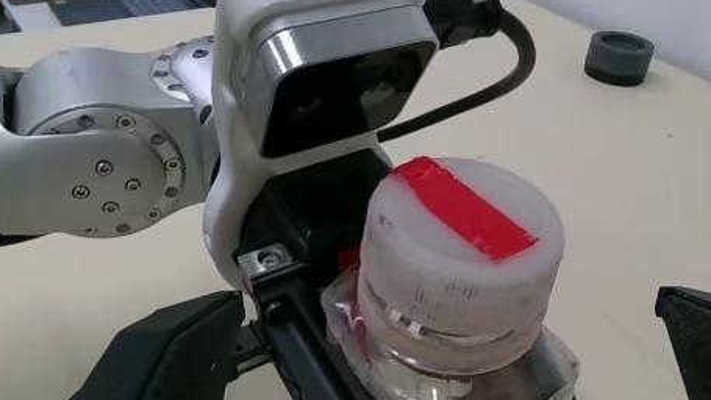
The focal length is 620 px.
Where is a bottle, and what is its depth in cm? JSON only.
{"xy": [435, 322], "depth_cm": 11.5}
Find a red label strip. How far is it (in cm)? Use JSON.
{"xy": [446, 196], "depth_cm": 12.3}
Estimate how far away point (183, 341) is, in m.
0.078
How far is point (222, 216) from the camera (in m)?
0.187
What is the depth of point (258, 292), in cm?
15.9
